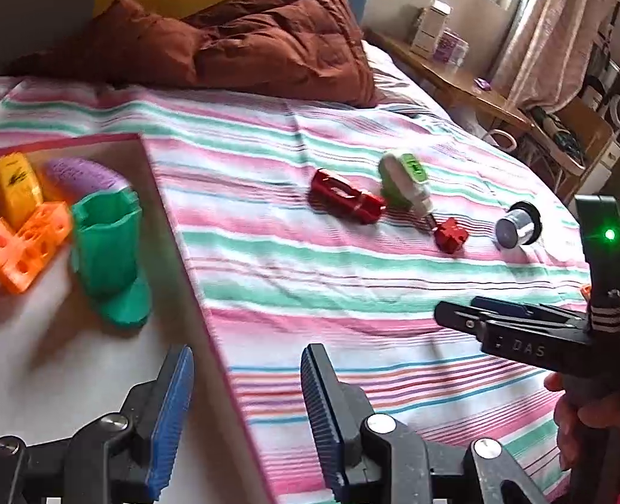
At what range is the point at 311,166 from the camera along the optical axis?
0.368 metres

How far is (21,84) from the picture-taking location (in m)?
0.306

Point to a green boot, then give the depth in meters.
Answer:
[108, 250], 0.161 meters

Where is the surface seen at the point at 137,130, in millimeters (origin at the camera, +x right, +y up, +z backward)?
(-159, 116, -306)

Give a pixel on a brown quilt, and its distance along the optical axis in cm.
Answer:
(255, 34), 44.2 cm

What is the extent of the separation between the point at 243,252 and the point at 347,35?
481mm

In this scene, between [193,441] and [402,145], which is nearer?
[193,441]

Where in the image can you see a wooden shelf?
(452, 76)

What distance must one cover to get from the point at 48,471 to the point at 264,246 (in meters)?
0.219

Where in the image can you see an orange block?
(24, 247)

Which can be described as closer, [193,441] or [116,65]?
[193,441]

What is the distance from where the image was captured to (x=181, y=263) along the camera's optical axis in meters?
0.188

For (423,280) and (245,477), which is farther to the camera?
(423,280)

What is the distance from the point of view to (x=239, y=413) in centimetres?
14.2

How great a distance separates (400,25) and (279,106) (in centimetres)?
116.8

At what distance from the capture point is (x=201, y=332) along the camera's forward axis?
0.170 m

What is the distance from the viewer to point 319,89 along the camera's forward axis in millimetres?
488

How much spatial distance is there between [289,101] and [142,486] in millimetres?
481

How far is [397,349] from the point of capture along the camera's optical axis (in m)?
0.244

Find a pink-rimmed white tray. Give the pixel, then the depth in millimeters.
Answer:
(164, 290), 200 millimeters

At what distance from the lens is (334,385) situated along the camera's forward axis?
9.7cm

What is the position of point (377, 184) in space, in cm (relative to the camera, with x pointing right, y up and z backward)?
(7.6, 7.3, -39.8)
